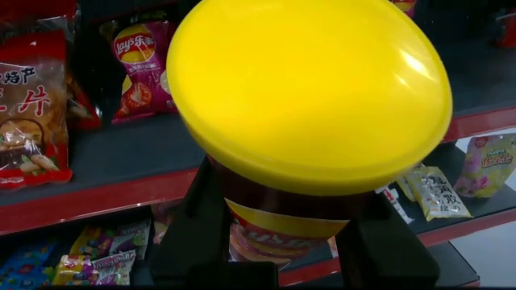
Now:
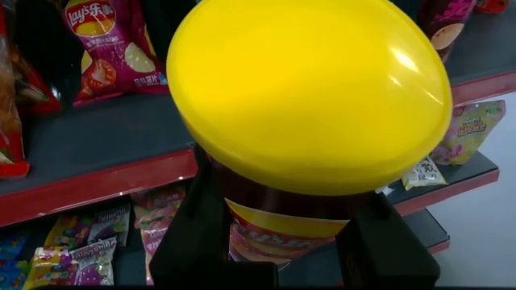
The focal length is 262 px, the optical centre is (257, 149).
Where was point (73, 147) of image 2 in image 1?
[110, 159]
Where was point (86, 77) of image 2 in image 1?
[125, 98]
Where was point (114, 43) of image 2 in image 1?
[152, 69]
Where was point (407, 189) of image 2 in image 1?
[428, 220]
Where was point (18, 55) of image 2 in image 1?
[72, 78]
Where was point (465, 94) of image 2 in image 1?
[486, 123]
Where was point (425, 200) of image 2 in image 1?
[448, 232]
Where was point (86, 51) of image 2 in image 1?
[128, 76]
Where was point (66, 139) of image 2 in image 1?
[104, 152]
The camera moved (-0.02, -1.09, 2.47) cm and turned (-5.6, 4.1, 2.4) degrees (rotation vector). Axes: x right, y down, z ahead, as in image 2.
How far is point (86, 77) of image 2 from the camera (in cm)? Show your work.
Match in image 1: (125, 98)
Lens distortion: small
Without the rotation = (125, 98) rotated by (5.6, -4.1, -2.4) degrees = (94, 75)
Disparity in x = 94 - 86 = 8 px, too small to triangulate
Depth by eye: about 42.5 cm
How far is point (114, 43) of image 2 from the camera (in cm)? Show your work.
Match in image 1: (152, 69)
Lens distortion: small
Without the rotation = (152, 69) rotated by (5.6, -4.1, -2.4) degrees = (121, 42)
Disparity in x = 121 - 114 = 7 px, too small to triangulate
Depth by eye: about 41.5 cm
